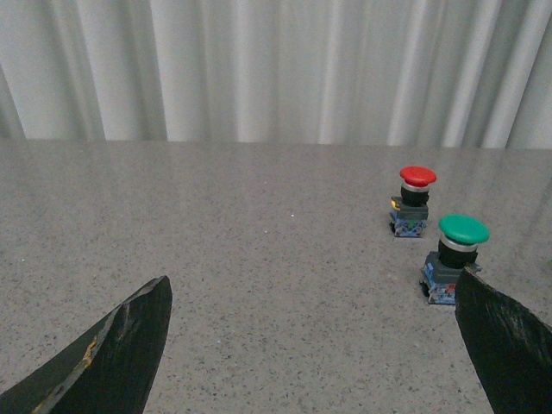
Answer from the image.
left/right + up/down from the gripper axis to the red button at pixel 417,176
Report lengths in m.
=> It's 0.142 m right and 0.080 m down.
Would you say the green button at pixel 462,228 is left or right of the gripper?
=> The green button at pixel 462,228? right.
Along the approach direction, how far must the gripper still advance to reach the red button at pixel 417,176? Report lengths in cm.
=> 25.7 cm forward.
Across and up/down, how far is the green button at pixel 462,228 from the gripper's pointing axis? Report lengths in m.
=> You'd move 0.139 m right and 0.077 m down.
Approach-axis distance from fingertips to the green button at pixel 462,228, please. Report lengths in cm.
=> About 14.9 cm.
